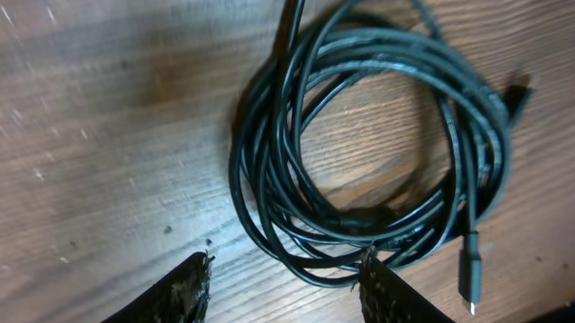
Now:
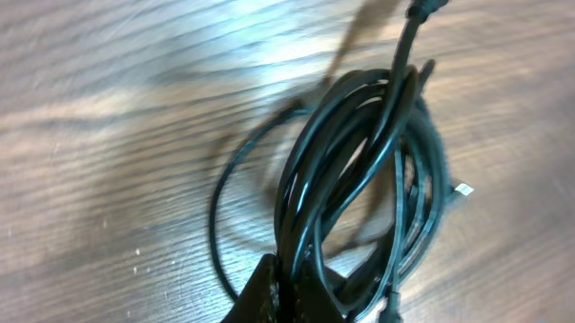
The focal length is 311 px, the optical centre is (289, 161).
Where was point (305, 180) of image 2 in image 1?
moved
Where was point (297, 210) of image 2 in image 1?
moved
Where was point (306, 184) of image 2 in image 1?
moved
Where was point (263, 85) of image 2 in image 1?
out of view
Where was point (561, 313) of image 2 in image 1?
[511, 238]
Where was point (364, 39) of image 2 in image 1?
out of view
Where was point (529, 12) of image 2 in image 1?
out of view
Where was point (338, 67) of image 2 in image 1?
out of view
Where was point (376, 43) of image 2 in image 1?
out of view
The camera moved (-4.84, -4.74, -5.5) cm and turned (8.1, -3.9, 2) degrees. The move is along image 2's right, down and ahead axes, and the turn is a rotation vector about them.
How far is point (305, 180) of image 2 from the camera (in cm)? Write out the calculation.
Same point in image 1: it moved, so can't triangulate
Depth ≈ 9.5 cm
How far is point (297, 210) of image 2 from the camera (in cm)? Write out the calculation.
Same point in image 1: it moved, so can't triangulate
Depth ≈ 9.2 cm
